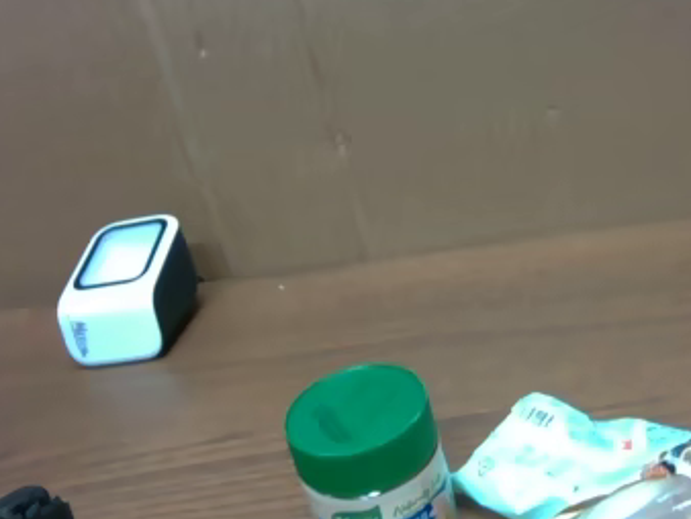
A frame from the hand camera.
Q: Would the camera flash's light be weaker by the time it reached the green-lidded jar than at the white barcode scanner?
A: no
Q: After applying np.flipud to the image, which would appear higher, the white barcode scanner or the green-lidded jar?
A: the green-lidded jar
Q: Calling sorted(objects, key=lambda o: o.y) on pixel coordinates with y pointing down, which is first, the green-lidded jar or the white barcode scanner?
A: the white barcode scanner
Q: If the green-lidded jar were moved halfway toward the teal packet located at (x=569, y=460), would it then be left of the teal packet located at (x=569, y=460) in the camera's view?
A: yes
Q: If the white barcode scanner is the target, which direction of camera turn would correct the aim, right or left?
A: left
Q: Suppose someone mistakenly exchanged the positions of the green-lidded jar and the white barcode scanner. Would the white barcode scanner end up on the left or right of the green-lidded jar from this camera's view?
A: right
